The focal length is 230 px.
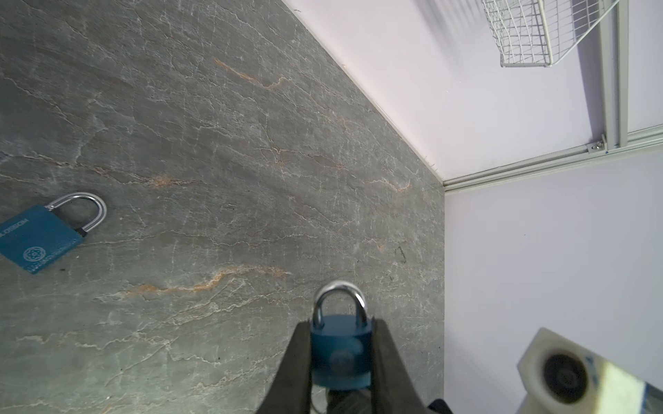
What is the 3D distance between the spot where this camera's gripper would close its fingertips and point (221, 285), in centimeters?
21.8

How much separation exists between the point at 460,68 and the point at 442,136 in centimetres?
19.0

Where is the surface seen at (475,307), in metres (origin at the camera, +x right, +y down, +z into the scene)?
(0.370, 0.255, 0.616)

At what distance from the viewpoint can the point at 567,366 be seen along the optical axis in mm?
109

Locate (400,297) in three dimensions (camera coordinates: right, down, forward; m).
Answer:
(0.138, 0.188, 0.500)

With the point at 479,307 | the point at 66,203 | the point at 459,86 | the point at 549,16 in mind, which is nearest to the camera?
the point at 66,203

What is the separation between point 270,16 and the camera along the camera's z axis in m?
0.384

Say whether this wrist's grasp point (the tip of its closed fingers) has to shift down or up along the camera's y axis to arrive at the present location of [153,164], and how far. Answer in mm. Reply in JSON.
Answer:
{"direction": "up", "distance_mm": 89}

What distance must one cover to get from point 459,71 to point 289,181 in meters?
0.430

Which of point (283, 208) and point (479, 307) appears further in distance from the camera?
point (479, 307)

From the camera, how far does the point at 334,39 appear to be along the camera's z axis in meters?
0.473

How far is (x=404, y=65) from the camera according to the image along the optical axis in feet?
1.654

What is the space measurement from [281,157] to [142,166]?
0.166 m

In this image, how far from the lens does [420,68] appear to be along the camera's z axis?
0.504 meters

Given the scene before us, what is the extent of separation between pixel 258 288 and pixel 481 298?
597 mm

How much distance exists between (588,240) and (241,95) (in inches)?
30.71

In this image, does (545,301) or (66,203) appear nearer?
(66,203)

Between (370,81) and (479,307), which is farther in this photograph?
(479,307)

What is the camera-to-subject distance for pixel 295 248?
34.2cm

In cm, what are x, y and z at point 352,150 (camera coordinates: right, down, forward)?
(3.5, -10.2, 47.4)

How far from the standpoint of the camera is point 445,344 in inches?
24.02

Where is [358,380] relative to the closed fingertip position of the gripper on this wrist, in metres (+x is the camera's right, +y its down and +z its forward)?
(0.007, -0.003, -0.027)

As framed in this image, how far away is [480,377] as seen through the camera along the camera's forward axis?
552 mm

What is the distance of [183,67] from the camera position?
0.278 m

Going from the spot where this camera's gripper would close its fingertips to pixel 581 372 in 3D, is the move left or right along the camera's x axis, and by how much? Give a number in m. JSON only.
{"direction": "right", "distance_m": 0.110}

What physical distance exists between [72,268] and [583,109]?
2.827ft

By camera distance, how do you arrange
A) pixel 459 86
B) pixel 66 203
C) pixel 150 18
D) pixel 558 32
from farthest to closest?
pixel 459 86 > pixel 558 32 > pixel 150 18 > pixel 66 203
